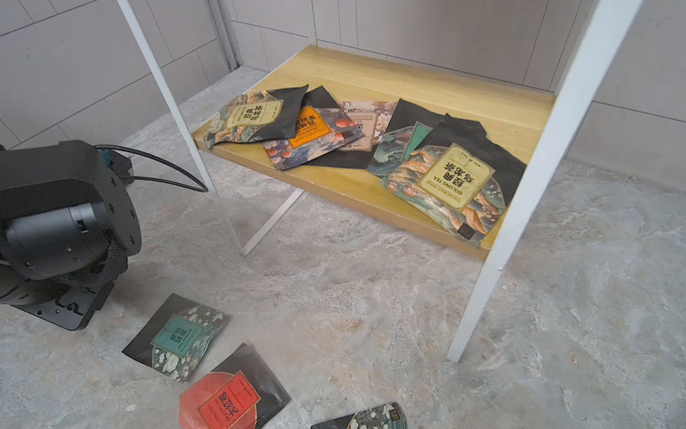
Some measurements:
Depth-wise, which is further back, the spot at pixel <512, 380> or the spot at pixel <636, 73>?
spot at pixel <636, 73>
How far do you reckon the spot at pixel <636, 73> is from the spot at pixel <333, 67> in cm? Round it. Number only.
38
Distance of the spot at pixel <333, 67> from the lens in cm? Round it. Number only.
40
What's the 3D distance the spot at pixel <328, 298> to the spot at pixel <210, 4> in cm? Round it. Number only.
70
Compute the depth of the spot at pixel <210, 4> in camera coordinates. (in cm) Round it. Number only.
79
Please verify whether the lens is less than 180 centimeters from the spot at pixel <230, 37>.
Yes
